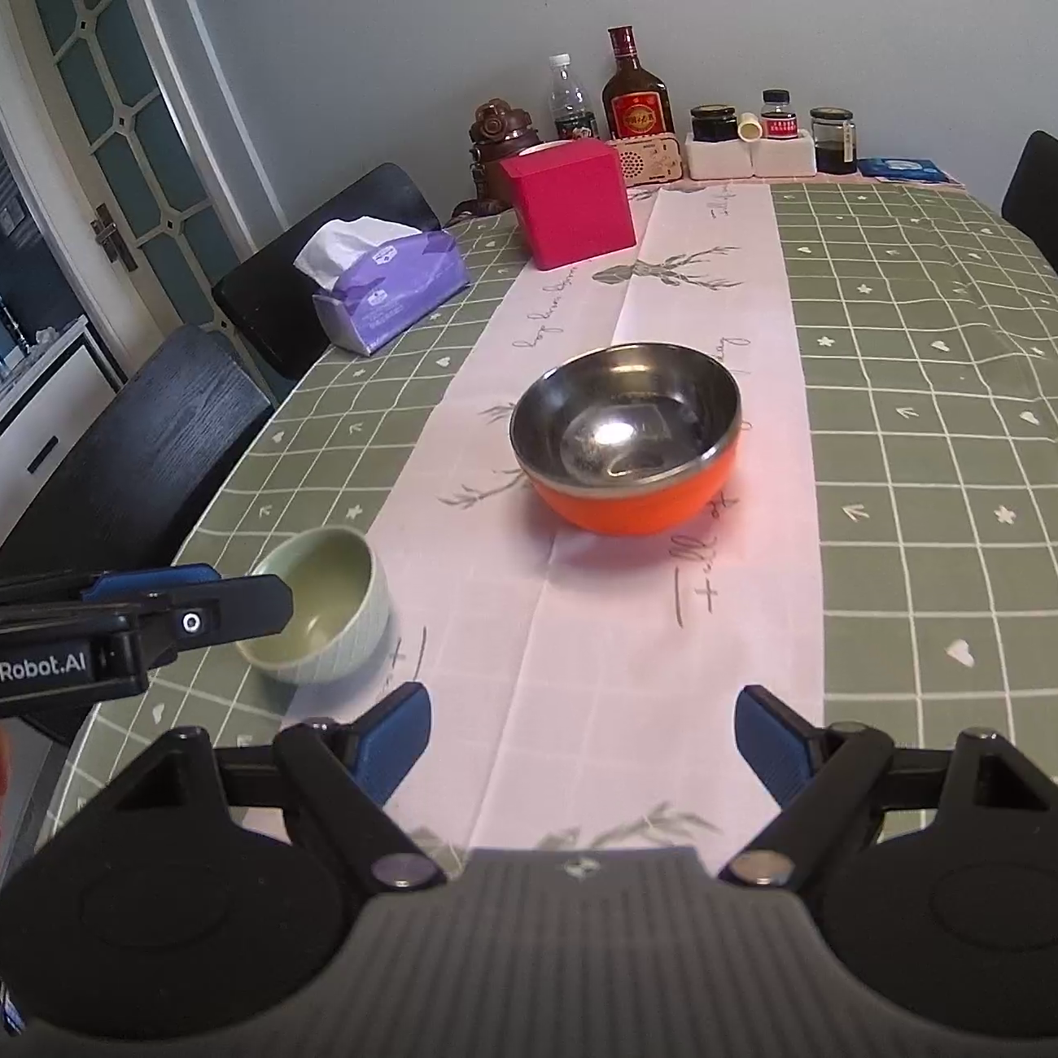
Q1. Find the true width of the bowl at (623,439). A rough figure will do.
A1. 5 in wide.

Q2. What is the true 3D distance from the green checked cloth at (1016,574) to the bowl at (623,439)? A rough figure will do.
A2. Approximately 10 in.

